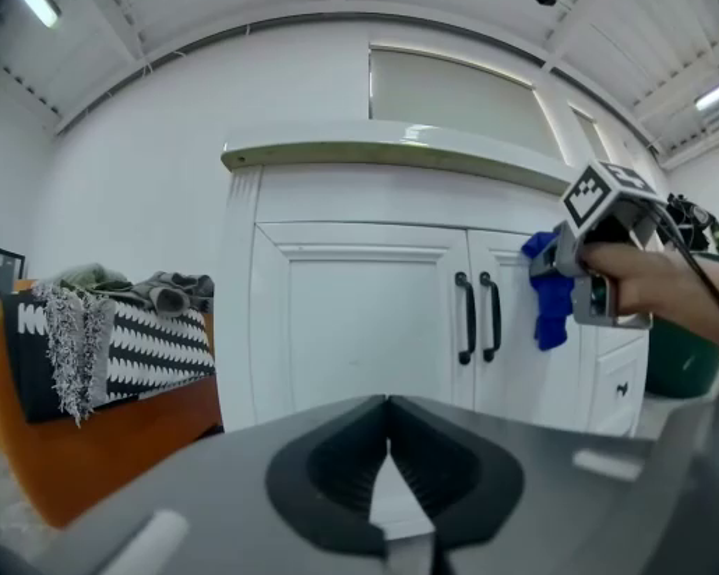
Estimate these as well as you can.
Give the 3D distance separating the surface at column 321, row 138 and the surface at column 568, row 360.
[a] 51.7 cm [b] 28.2 cm
a
Is it the surface at column 517, row 134 or the surface at column 205, row 355 that's farther from the camera?
[a] the surface at column 517, row 134 [b] the surface at column 205, row 355
a
Is the surface at column 321, row 138 more than 42 cm from where the picture was taken?
[a] No [b] Yes
a
The surface at column 568, row 360 — depth?
[a] 25.0 cm [b] 12.7 cm
a
If I'm looking through this camera, how far away is the surface at column 415, row 310?
[a] 13.9 cm [b] 25.6 cm
b
Find the distance between the surface at column 517, row 134 and the surface at column 388, row 215.
[a] 558.0 cm [b] 1035.1 cm [c] 300.7 cm [d] 162.1 cm
d
Judge whether the surface at column 388, row 215 lies more than 34 cm away from the camera.
[a] Yes [b] No
b
What's the distance between the surface at column 307, row 186 and the surface at column 415, row 310?
[a] 40.9 cm [b] 21.7 cm
b
